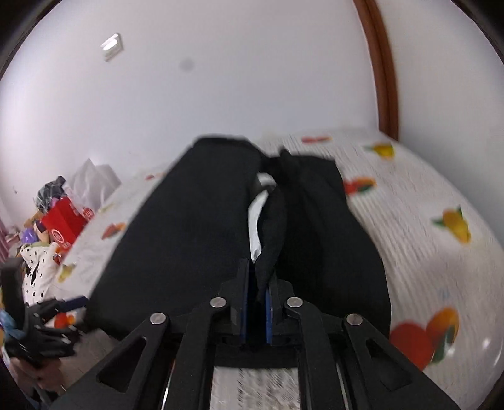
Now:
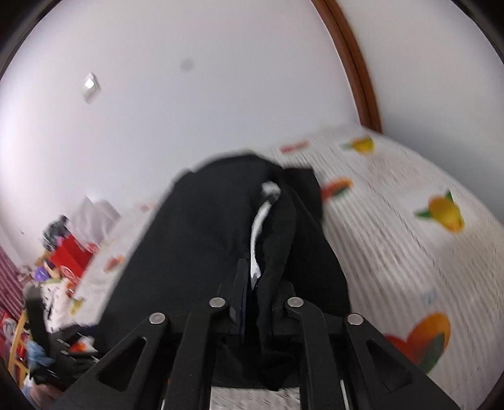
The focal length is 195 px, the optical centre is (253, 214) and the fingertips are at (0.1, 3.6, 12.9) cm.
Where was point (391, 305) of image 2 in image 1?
[413, 295]
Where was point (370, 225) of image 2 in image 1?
[393, 223]
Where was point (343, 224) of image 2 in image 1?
[368, 218]
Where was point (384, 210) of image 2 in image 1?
[405, 213]
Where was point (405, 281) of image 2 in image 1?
[424, 277]
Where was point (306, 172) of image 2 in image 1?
[329, 165]
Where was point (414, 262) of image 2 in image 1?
[430, 262]
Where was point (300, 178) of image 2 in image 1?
[323, 169]
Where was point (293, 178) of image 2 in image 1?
[317, 167]
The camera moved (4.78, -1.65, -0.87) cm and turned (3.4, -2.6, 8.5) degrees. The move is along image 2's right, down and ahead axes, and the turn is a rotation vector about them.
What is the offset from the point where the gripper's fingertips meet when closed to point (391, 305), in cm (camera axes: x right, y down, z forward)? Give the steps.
Match in image 1: (413, 295)
Lens distortion: too large to triangulate
Depth ≈ 12.0 cm
Right of the camera ≈ 11.6 cm
Down from the camera ≈ 7.7 cm
From the fingertips = (right, down, depth) − fingertips = (11.6, 7.7, 12.0) − (0.1, 3.6, 12.9) = (11.5, 4.1, -0.9) cm
Between the fingers? no
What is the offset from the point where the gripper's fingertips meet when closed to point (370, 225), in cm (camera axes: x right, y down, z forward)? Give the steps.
Match in image 1: (393, 223)
Lens distortion: too large to triangulate
Depth ≈ 19.7 cm
Right of the camera ≈ 13.5 cm
Down from the camera ≈ 1.3 cm
From the fingertips = (right, down, depth) − fingertips = (13.5, 1.3, 19.7) − (0.1, 3.6, 12.9) = (13.4, -2.3, 6.8) cm
Between the fingers? no
